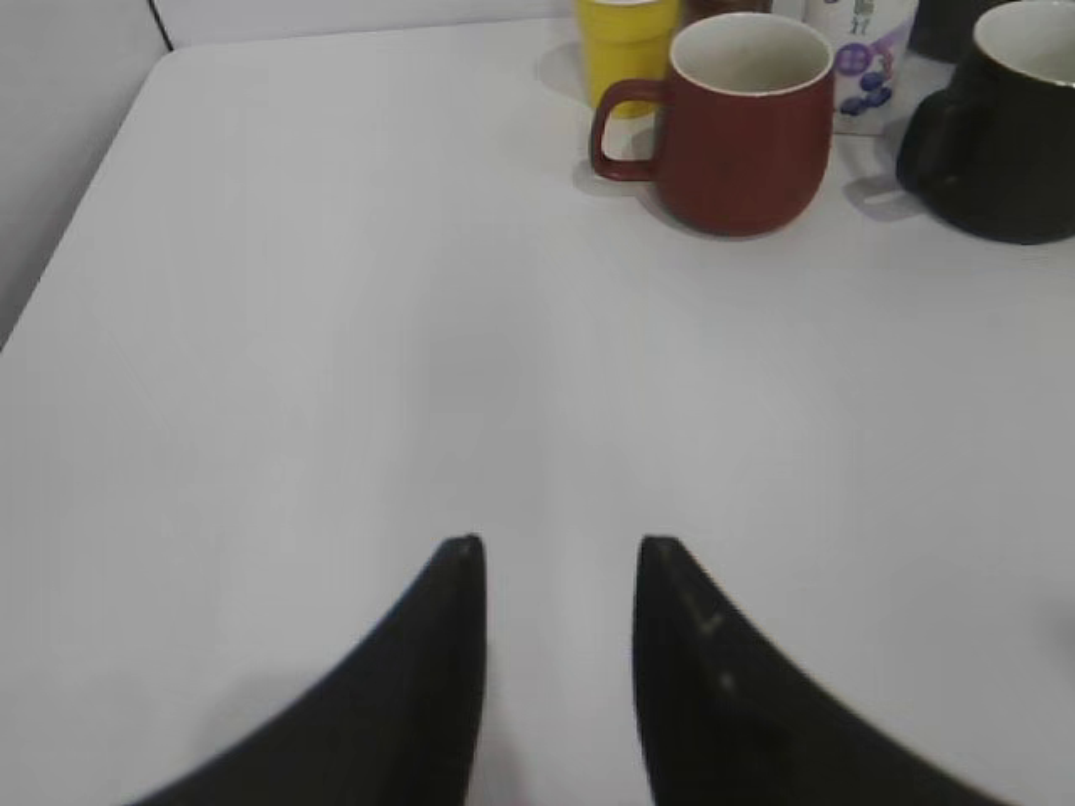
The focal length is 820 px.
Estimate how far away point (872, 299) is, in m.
0.392
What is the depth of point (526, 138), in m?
0.504
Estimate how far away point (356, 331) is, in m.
0.400
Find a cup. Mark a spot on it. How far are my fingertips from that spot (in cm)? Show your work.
Where the fingertips would meet: pixel (553, 592), depth ~ 12.0 cm
Cup: pixel (744, 125), depth ~ 37.5 cm
Ahead = object depth - fingertip depth = 37.5 - 12.0 = 25.5 cm
Right of the fingertips ~ 9.1 cm
Down from the fingertips ~ -14.4 cm
Distance = sqrt(ahead**2 + right**2 + down**2) = sqrt(25.5**2 + 9.1**2 + (-14.4)**2) = 30.7 cm
